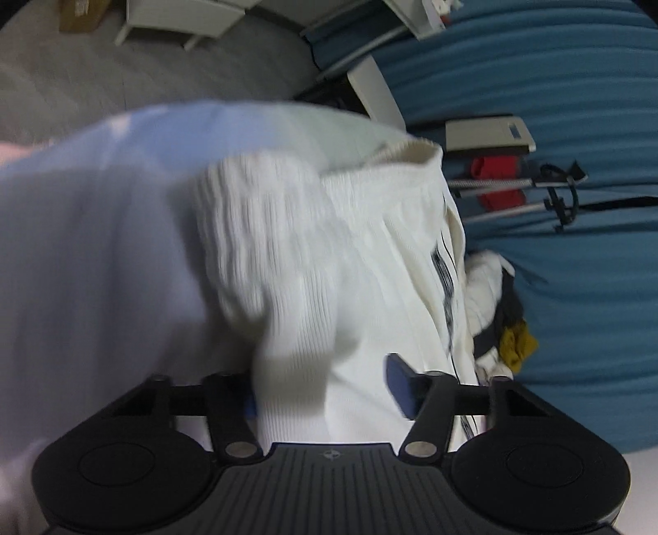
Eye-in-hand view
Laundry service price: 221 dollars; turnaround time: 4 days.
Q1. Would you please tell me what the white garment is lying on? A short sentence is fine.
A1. The white garment is lying on a pale, multicoloured cloth.

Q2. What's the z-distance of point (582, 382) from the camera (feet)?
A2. 4.6

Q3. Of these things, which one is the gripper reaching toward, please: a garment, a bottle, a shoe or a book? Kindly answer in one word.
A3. Garment

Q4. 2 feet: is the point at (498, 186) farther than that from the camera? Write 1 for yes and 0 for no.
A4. 1

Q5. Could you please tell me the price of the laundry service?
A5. The laundry service costs 221 dollars.

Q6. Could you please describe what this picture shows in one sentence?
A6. A black two-jawed gripper is held close to a white ribbed garment lying on a pale, multicoloured cloth, with blue fabric and some household items in the background.

